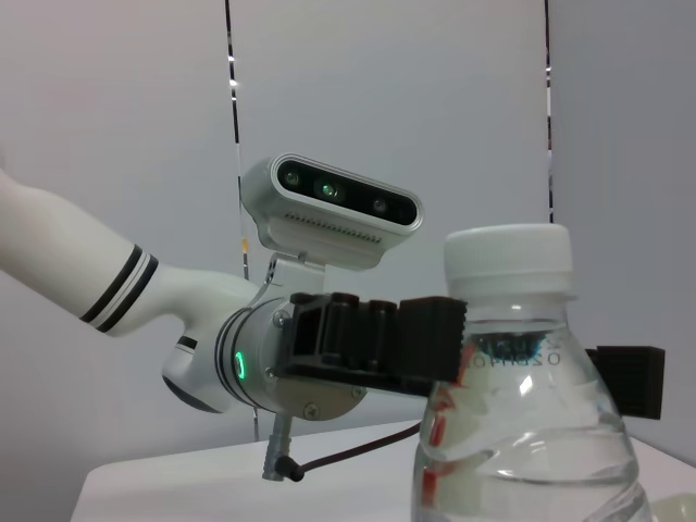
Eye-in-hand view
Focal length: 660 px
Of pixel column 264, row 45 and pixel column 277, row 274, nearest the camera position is pixel column 277, row 274.
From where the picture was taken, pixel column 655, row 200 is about 27.3 inches away.
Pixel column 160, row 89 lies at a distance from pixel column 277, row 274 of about 19.7 inches.
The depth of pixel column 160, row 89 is 30.7 inches.
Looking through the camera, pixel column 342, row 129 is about 32.4 inches away.
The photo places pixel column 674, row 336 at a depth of 26.9 inches.
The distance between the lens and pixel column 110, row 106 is 30.3 inches.
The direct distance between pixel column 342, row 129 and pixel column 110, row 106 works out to 10.7 inches.
